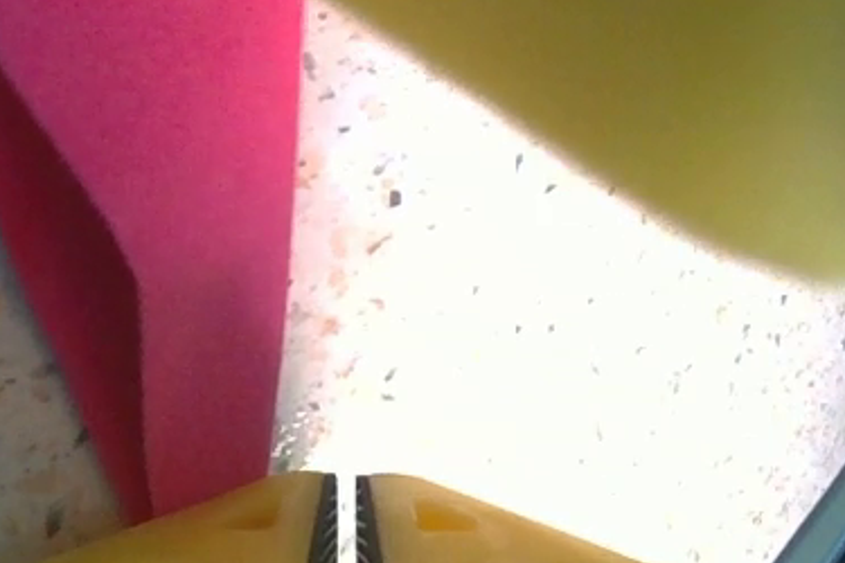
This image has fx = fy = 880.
How far off are the gripper fingertips from the pink paper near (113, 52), in m? Use a full sentence.
Answer: Right now, the pink paper is 0.055 m from the gripper tips.
